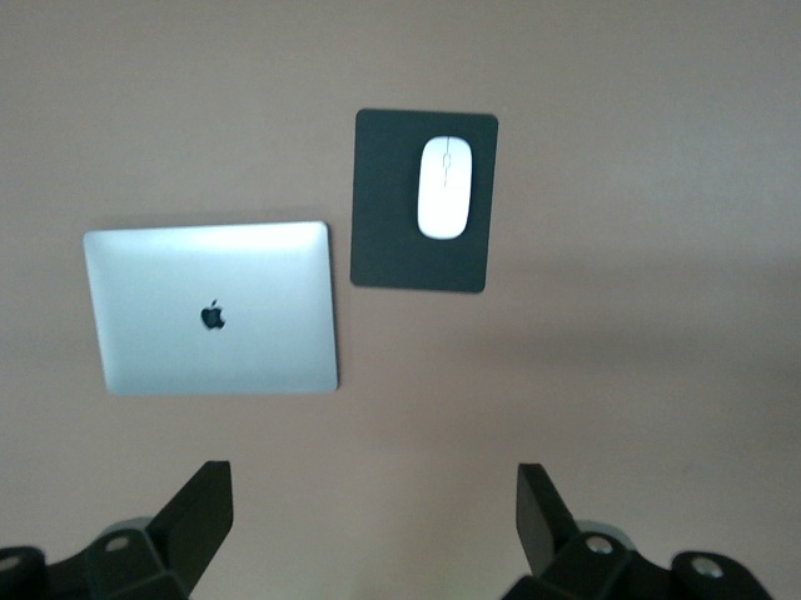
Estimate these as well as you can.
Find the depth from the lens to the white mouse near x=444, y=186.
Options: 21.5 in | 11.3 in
21.5 in
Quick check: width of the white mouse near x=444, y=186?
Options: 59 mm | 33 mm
59 mm
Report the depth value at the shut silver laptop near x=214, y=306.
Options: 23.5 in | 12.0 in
23.5 in
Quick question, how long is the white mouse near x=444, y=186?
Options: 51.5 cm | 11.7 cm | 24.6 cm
11.7 cm
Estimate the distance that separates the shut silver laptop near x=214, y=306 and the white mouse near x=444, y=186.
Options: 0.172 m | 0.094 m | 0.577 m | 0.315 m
0.315 m
